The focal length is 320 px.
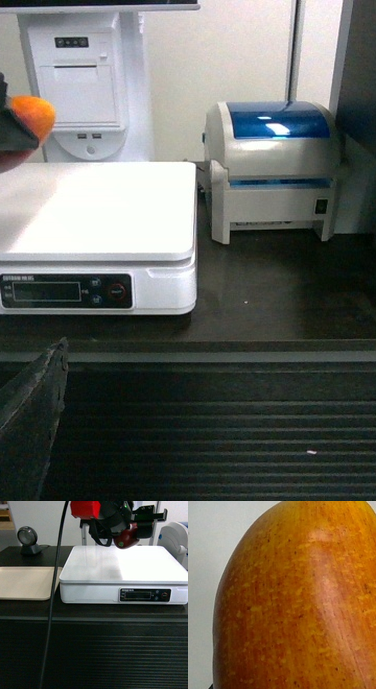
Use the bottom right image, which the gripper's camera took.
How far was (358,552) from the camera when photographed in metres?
0.075

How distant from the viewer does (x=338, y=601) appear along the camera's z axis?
66 millimetres

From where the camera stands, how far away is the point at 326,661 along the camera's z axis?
2.43 inches

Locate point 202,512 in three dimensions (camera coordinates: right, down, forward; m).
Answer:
(-0.063, -0.066, 0.263)

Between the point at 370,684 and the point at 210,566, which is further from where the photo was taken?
the point at 210,566

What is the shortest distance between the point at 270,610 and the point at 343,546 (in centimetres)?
2.3

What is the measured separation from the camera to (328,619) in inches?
2.54

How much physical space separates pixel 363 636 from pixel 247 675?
0.082 ft

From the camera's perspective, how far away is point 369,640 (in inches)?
2.51

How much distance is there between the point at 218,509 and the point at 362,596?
220mm

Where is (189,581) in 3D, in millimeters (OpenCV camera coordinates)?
(-63, -10, 227)

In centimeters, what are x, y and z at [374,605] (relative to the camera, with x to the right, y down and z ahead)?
(2.0, 0.2, 6.8)

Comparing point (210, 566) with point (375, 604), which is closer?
point (375, 604)

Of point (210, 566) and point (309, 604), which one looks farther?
point (210, 566)

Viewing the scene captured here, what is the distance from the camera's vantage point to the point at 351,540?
7.6cm

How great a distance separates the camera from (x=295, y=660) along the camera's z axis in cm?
6.3

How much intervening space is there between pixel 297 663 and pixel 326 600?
0.014 metres

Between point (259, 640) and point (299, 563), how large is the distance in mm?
19

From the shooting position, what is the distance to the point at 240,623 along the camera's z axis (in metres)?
0.071

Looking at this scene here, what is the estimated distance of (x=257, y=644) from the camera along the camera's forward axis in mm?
67
